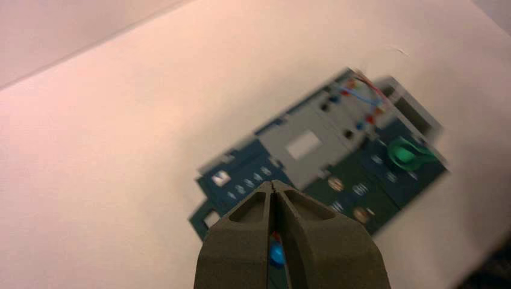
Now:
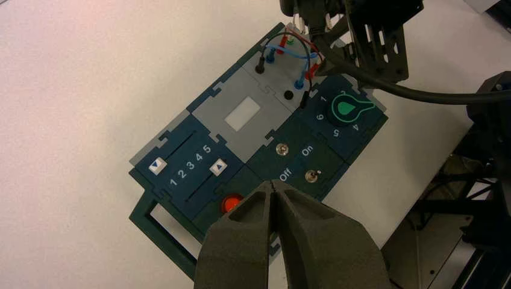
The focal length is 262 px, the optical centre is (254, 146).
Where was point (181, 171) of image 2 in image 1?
[241, 187]
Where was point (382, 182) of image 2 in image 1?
[436, 238]
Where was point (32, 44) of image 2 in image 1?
[139, 64]
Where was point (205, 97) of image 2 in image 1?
[272, 125]
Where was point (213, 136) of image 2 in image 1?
[273, 161]
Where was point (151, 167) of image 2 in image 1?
[215, 177]
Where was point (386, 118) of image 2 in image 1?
[448, 173]
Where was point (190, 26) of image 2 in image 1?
[266, 62]
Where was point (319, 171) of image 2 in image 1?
[369, 212]
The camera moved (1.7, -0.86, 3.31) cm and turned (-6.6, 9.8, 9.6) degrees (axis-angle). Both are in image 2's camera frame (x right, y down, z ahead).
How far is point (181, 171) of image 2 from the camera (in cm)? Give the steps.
Match in image 1: (241, 187)
Lens distortion: small
Corrected for the turn = (241, 187) rotated by (6.6, -9.8, -9.6) degrees = (200, 162)
Parallax in x = 200 - 181 = 19 px
Pixels from centre = 200 - 254 = -54 px
Depth = (focal length * move right - pixels from centre * move ahead) / parallax = (262 * 1.7 - (-54) * 3.31) / 19 = (445.4 - (-178.74)) / 19 = 624.14 / 19 = 32.8 cm
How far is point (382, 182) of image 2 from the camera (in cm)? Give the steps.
Match in image 1: (436, 238)
Lens distortion: small
Corrected for the turn = (436, 238) rotated by (6.6, -9.8, -9.6) degrees = (381, 174)
Parallax in y = 174 - 182 = -8 px, too small to triangulate
Depth by eye: about 45.5 cm
